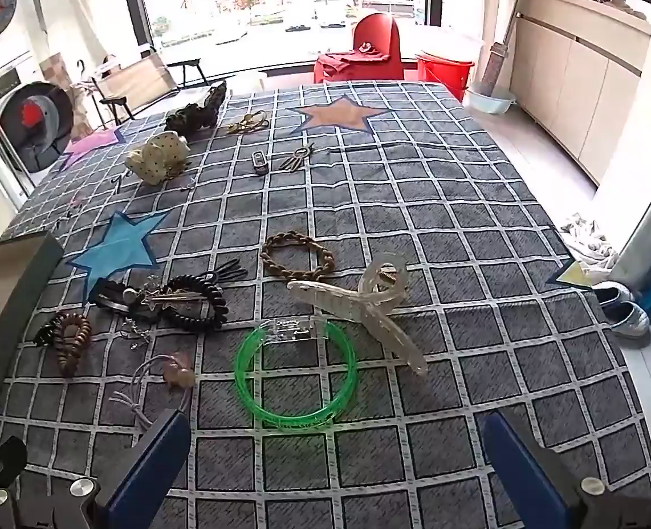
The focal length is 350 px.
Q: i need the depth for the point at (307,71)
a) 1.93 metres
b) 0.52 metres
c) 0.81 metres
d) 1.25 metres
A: a
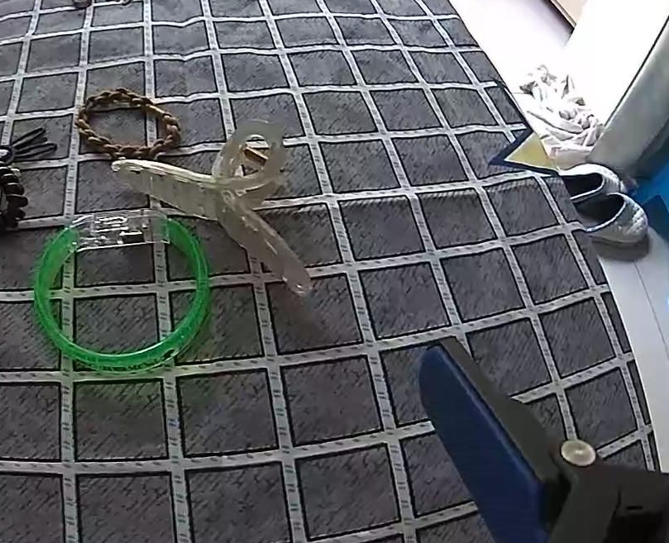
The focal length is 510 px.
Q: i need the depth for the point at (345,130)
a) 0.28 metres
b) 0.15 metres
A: a
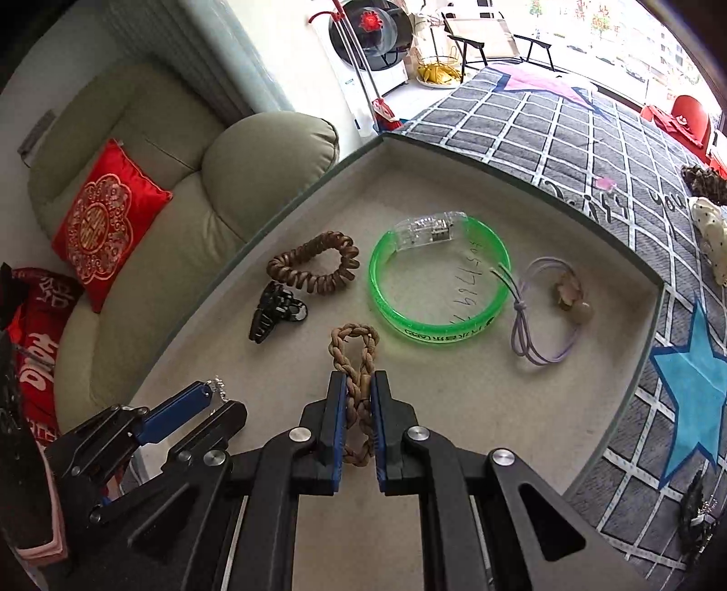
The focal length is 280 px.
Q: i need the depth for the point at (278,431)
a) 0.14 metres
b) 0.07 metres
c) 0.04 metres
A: a
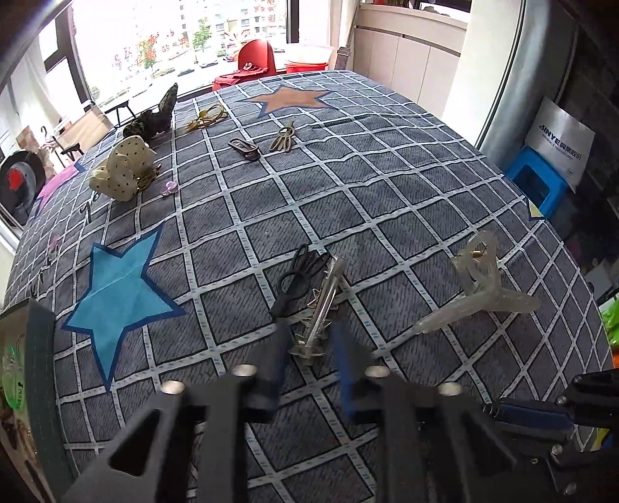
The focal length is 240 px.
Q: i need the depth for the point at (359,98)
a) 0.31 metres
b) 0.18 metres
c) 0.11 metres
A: a
